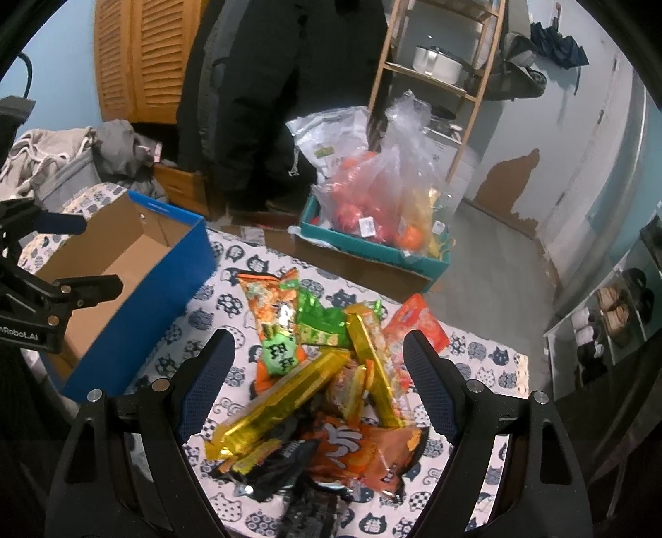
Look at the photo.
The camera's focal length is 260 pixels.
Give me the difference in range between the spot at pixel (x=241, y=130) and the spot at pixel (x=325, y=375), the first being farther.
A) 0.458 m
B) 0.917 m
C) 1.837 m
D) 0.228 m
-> D
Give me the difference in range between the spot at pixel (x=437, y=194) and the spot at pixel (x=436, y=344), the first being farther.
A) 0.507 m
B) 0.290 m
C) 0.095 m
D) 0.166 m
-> D
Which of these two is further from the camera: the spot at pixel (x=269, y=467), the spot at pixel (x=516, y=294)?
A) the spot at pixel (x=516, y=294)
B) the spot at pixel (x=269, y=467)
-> A
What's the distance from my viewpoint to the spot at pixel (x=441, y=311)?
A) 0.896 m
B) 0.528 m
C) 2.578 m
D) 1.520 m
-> A
